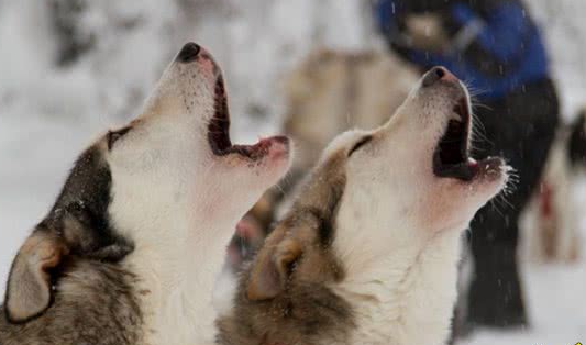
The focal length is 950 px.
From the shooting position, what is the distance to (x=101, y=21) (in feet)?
49.0

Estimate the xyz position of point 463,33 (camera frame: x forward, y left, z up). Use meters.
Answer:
(6.29, -1.13, 0.92)

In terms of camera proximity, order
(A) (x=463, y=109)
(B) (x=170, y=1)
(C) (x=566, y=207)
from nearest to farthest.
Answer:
(A) (x=463, y=109) → (C) (x=566, y=207) → (B) (x=170, y=1)

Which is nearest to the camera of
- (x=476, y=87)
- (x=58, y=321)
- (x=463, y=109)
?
(x=58, y=321)

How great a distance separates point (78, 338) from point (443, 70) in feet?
5.43

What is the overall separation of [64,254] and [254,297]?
2.31 ft

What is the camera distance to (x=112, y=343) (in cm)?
295

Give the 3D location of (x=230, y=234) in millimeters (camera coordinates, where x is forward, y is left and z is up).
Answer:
(3234, 213, -211)

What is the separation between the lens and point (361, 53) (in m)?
8.60

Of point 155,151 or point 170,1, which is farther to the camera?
point 170,1

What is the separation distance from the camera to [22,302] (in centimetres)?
280

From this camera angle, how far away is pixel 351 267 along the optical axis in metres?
3.36

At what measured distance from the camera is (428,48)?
6.26 meters

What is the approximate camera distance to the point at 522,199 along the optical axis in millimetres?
6553

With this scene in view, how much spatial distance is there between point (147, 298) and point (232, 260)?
17.6 feet

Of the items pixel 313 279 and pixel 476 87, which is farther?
pixel 476 87

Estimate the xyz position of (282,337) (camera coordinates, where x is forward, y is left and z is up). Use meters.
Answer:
(3.34, 0.04, -0.58)

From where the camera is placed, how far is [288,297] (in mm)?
3384

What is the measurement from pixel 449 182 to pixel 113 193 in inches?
46.5

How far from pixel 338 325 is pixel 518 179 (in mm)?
3081

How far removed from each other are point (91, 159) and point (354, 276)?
3.26 ft

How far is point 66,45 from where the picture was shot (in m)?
15.7

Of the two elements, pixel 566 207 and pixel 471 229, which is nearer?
pixel 471 229
